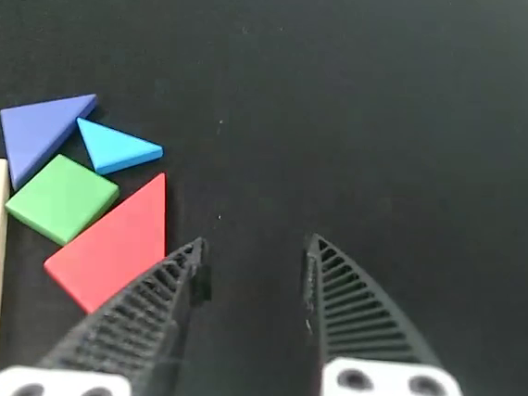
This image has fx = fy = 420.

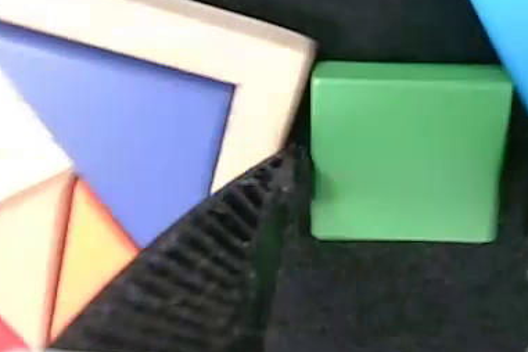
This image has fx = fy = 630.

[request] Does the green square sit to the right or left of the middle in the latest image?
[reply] right
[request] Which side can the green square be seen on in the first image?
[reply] left
